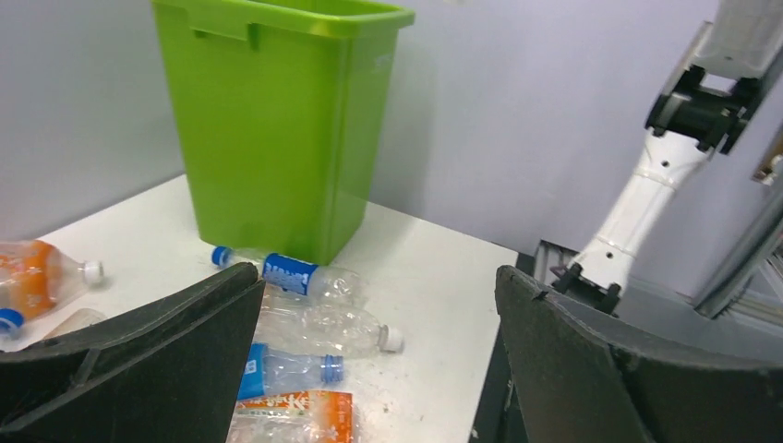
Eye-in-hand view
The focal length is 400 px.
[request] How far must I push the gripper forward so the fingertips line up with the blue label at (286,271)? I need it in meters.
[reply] Roughly 0.221 m
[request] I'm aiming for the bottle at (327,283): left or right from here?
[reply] Left
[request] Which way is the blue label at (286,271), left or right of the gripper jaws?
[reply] Left
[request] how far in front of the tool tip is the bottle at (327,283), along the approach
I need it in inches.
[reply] Roughly 8.1 in
